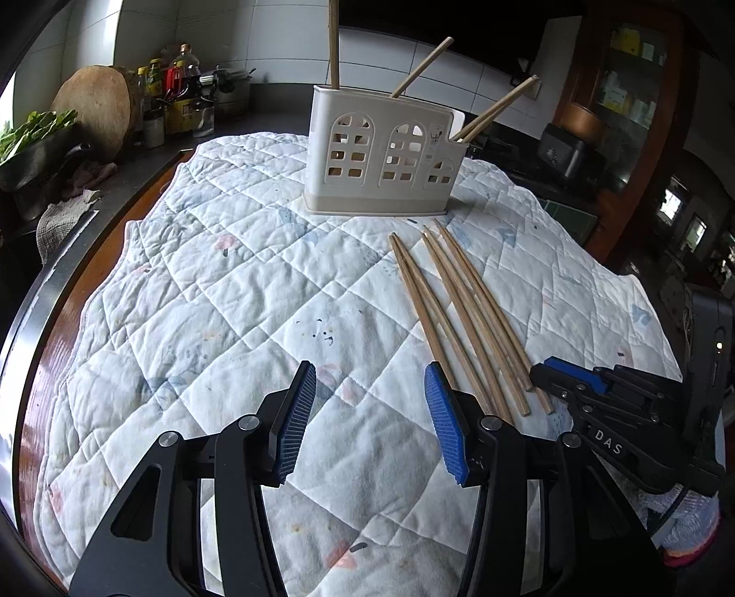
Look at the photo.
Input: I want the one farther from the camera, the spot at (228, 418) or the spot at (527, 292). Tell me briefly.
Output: My answer is the spot at (527, 292).
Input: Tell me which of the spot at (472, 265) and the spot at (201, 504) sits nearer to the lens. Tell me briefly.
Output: That would be the spot at (201, 504).
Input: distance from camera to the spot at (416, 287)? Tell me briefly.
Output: It's 25 centimeters away.
